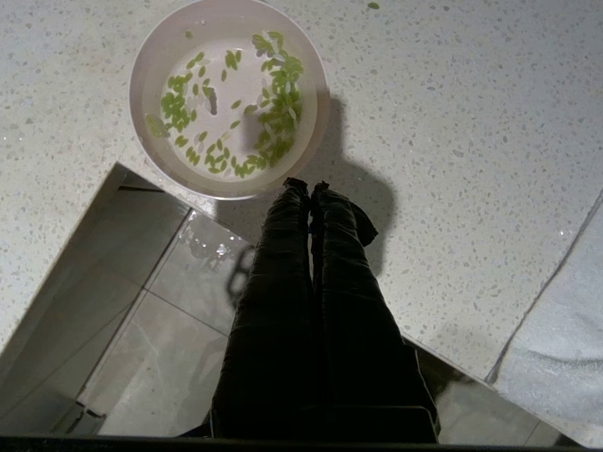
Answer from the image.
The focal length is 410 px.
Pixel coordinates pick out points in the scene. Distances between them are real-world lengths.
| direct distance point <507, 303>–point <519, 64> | 7.0 in |
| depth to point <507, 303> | 12.7 in |
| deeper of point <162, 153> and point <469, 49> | point <469, 49> |
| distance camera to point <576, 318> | 12.8 in |
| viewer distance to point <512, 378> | 12.5 in |
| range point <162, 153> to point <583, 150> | 12.1 in |
